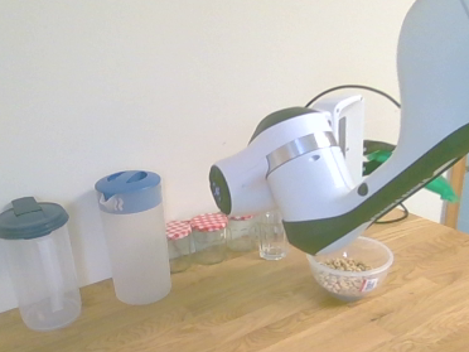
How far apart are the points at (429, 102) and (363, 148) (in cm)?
33.9
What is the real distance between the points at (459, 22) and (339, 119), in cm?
32.8
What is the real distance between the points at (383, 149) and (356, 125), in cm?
8.8
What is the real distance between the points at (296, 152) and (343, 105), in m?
0.18
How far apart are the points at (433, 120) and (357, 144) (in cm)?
31.3
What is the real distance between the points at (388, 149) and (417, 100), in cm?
37.6
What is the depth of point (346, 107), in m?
0.71
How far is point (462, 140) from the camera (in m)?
0.44
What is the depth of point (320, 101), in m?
0.73
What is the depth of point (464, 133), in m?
0.44
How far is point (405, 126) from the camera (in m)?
0.46
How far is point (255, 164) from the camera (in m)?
0.61
